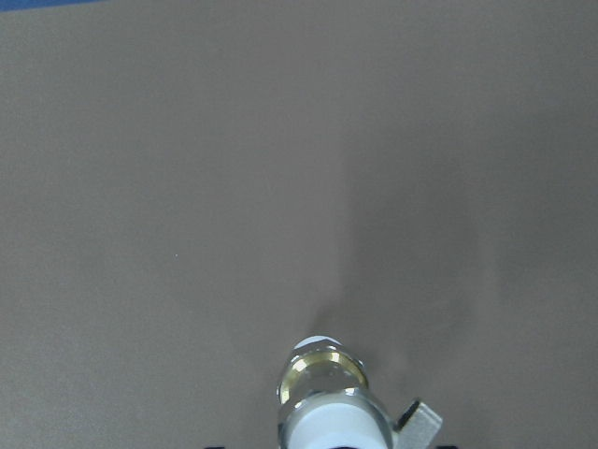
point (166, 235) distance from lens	23.4 cm
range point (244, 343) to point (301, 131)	11.4 cm
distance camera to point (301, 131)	23.5 cm
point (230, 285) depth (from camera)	23.6 cm
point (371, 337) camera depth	24.2 cm
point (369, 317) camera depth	24.1 cm
